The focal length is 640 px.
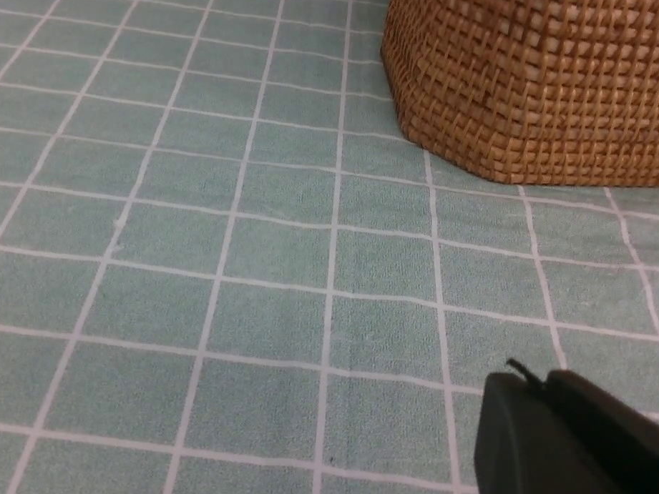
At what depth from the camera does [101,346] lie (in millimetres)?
239

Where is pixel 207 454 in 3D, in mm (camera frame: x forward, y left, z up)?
(214, 41, -70)

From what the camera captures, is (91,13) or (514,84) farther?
(91,13)

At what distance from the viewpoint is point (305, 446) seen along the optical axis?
222 millimetres

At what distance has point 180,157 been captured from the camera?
33.0cm

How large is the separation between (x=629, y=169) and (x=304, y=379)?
8.62 inches

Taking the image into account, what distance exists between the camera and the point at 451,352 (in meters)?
0.262

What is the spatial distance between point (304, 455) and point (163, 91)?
239 millimetres

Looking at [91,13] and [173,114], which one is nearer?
[173,114]

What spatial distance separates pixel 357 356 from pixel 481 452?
0.450 ft

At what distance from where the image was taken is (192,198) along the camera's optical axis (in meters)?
0.308

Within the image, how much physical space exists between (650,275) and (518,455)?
0.255 m

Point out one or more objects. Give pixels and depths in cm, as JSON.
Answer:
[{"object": "checked cloth", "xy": [144, 277], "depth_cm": 26.7}, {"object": "basket", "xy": [566, 84], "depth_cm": 31.1}]

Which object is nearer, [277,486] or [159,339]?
[277,486]

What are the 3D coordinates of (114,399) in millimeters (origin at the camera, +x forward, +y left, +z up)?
(224, 76, -54)

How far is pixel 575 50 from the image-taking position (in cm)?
30.2

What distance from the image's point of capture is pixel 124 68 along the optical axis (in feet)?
1.256

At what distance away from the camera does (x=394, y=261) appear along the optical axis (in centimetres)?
29.6
